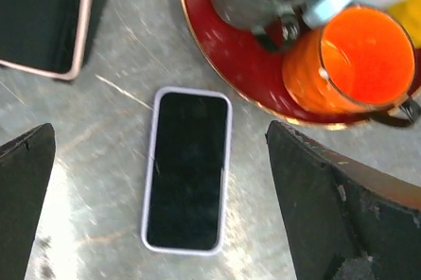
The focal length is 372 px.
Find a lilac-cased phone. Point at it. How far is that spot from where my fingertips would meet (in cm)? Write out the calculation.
Where the fingertips would meet: pixel (161, 133), depth ≈ 14.9 cm
Lilac-cased phone: pixel (186, 168), depth ≈ 34.8 cm
Ahead = object depth - fingertip depth = 34.8 - 14.9 = 19.9 cm
Right of the fingertips ≈ 2.2 cm
Down from the fingertips ≈ 5.8 cm
Straight-line distance = √(ahead² + right² + down²) = √(19.9² + 2.2² + 5.8²) = 20.8 cm
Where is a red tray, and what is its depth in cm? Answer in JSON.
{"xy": [255, 71], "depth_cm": 38.0}
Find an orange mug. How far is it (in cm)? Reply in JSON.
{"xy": [349, 61], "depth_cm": 38.0}
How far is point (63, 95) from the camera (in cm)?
35.8
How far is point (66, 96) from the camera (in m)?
0.358
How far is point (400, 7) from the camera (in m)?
0.348
